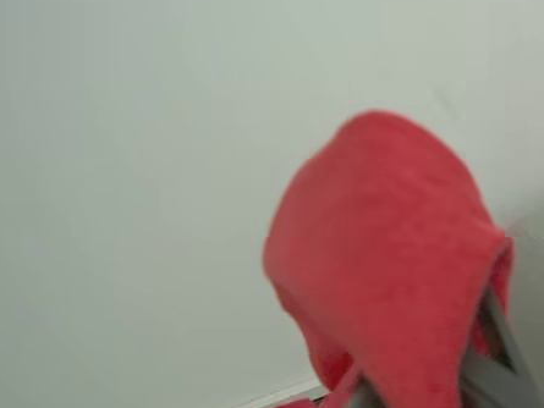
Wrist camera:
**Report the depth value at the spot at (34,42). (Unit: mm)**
520

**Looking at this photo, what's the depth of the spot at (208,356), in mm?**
701

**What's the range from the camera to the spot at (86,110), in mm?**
552

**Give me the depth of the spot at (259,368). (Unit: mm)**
739

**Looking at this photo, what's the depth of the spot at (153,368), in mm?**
679

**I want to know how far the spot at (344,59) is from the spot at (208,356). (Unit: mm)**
359

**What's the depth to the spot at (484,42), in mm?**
669

